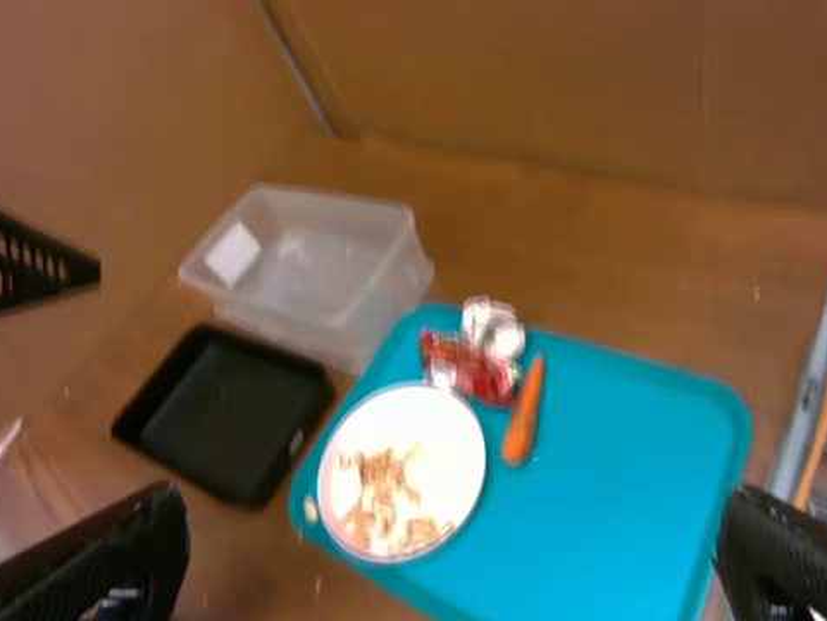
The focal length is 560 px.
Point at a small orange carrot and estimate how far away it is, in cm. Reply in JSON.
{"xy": [519, 439], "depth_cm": 55.2}
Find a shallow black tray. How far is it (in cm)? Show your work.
Pixel: (221, 416)
Endpoints: (184, 477), (261, 346)
Size in pixels = sqrt((261 - 184)^2 + (477 - 346)^2) = 152 px
Actual size ≈ 18.8 cm
Depth = focal length * actual size / size in pixels = 560 * 18.8 / 152 = 69.3 cm
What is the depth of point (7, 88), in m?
0.72
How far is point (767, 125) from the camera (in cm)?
60.0
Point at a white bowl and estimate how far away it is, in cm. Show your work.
Pixel: (412, 414)
Endpoints: (401, 385), (401, 561)
Size in pixels = 561 - 385 = 176 px
Actual size ≈ 18.5 cm
Depth = focal length * actual size / size in pixels = 560 * 18.5 / 176 = 58.9 cm
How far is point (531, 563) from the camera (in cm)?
50.5
